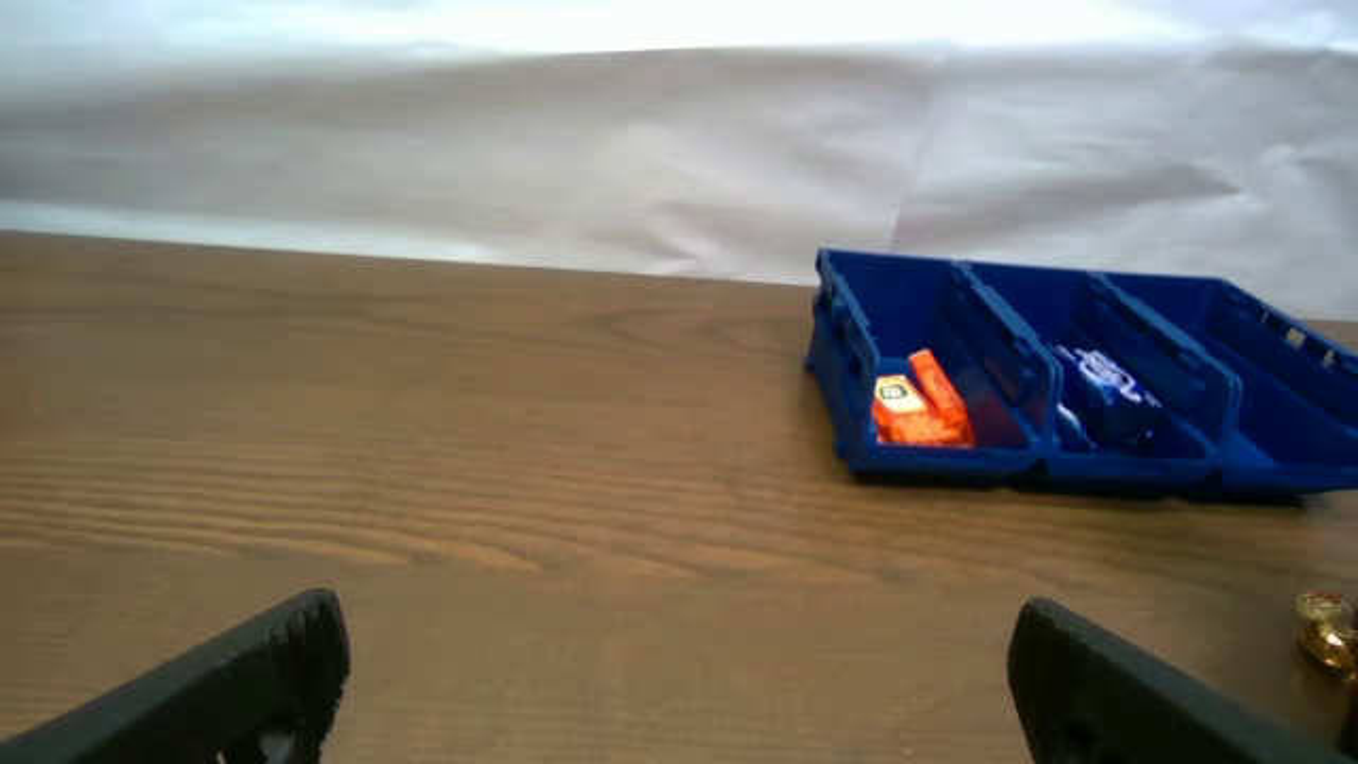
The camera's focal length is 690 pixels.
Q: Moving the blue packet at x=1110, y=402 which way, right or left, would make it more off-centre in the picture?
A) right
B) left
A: A)
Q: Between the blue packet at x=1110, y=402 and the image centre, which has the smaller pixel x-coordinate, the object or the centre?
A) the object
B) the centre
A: B)
